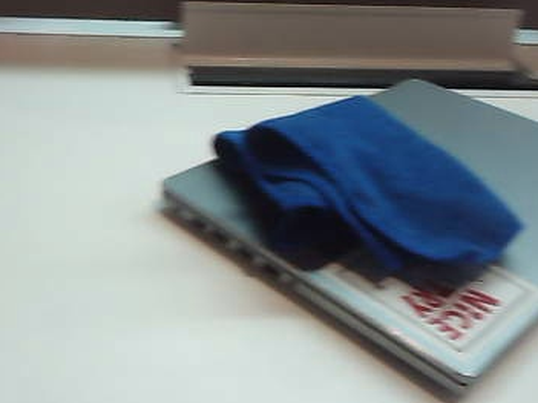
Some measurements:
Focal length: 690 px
Query: Suppose you stand behind the camera facing the same way. Which shoulder, right or left, is the blue rag closer to?
Result: right
Query: Is it false that the blue rag sits left of the photo's centre?
Result: yes
